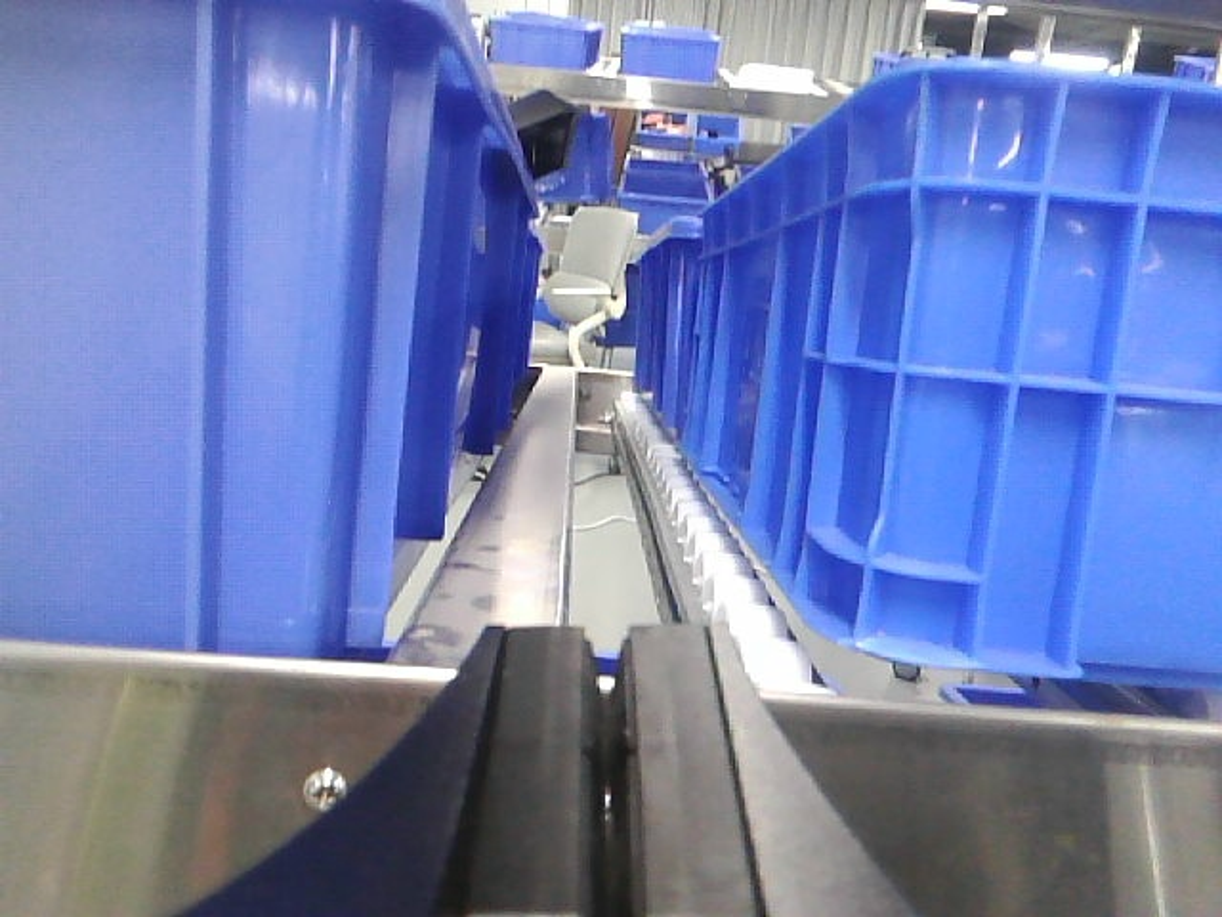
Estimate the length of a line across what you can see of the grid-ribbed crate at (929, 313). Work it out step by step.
Physical size ~ 15.5 cm
Opposite edges: (929, 62), (929, 665)
Apparent size = 665 - 62 = 603 px
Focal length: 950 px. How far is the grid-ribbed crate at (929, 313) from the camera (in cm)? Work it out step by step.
Depth = focal length * physical size / apparent size = 950 * 15.5 / 603 = 24.4 cm
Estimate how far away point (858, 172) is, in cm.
28.0
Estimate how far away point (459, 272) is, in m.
0.373
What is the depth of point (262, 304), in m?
0.209
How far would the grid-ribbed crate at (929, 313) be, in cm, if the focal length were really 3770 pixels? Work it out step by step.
Depth = focal length * physical size / apparent size = 3770 * 15.5 / 603 = 96.9 cm
